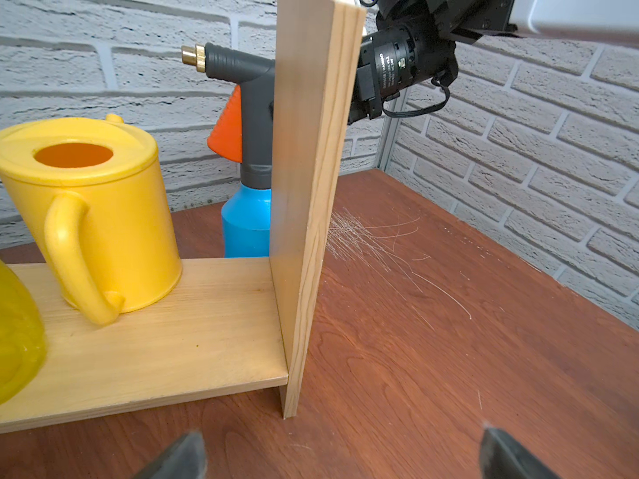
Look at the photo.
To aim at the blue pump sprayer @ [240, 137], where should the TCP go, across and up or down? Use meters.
You point straight at the blue pump sprayer @ [240, 137] after moving 0.102 m to the left and 0.068 m up.
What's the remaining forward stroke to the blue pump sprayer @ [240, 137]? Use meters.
Depth-wise, along the approach, the blue pump sprayer @ [240, 137] lies in front of the fingers by 0.258 m.
